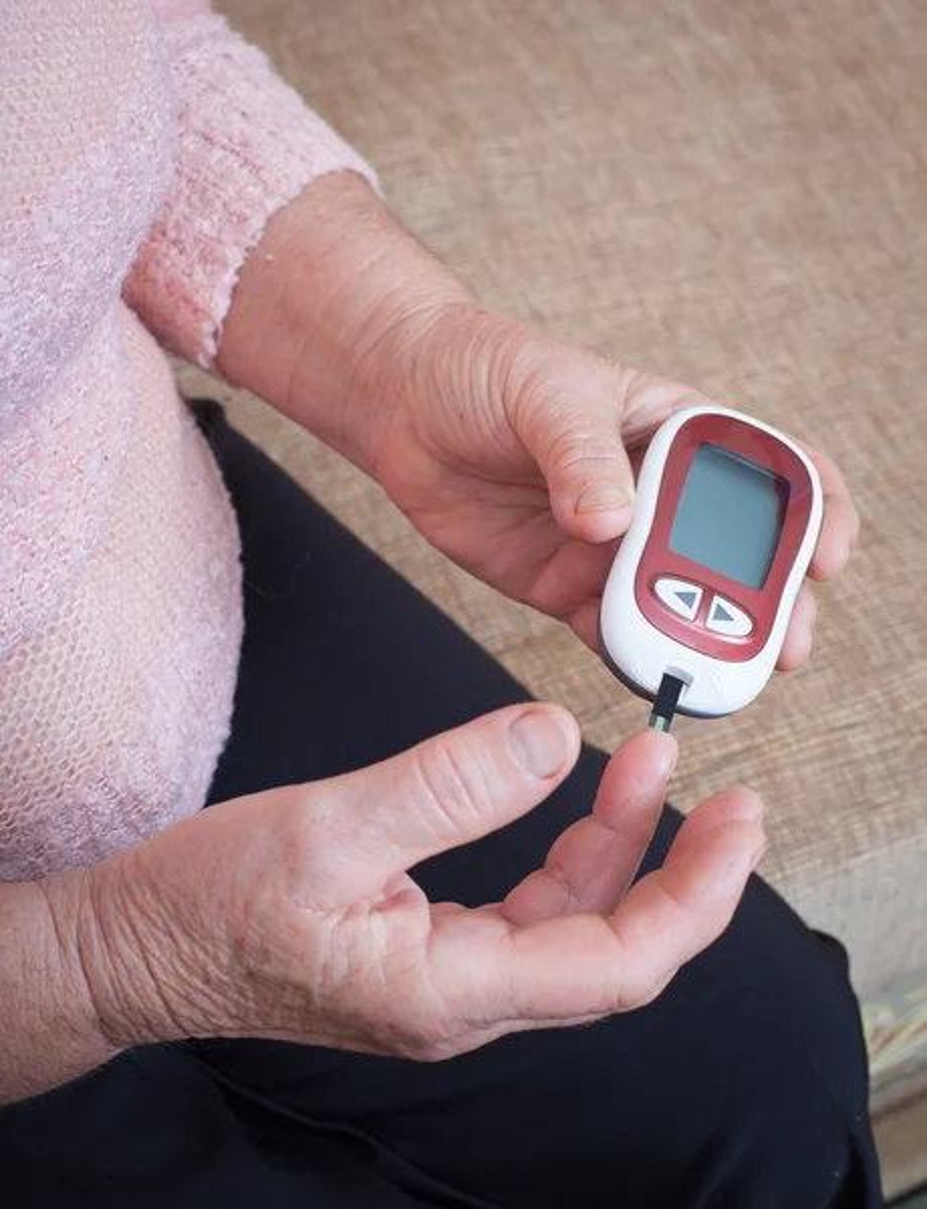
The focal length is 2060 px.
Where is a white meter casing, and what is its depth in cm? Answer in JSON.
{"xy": [712, 561], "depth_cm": 60.1}
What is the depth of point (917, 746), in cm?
76.2
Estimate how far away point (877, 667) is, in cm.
77.9
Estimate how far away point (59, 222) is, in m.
0.50
